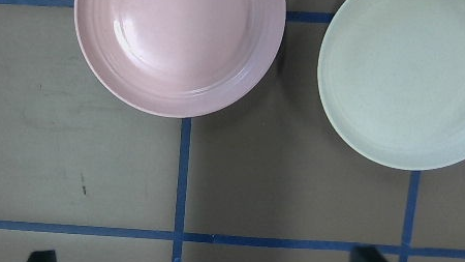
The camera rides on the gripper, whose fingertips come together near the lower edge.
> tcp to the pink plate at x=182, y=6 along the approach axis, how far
It's 33.1 cm.
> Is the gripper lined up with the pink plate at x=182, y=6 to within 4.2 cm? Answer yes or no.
No.
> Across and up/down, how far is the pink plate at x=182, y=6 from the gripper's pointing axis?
You'd move 0.7 cm right and 10.3 cm up.
